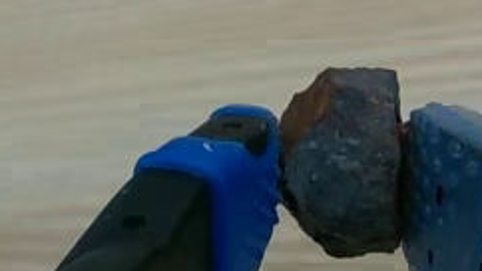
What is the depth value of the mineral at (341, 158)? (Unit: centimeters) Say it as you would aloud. thirteen centimetres
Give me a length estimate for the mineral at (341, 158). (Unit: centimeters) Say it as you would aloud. three centimetres
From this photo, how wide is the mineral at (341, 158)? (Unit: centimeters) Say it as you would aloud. two centimetres
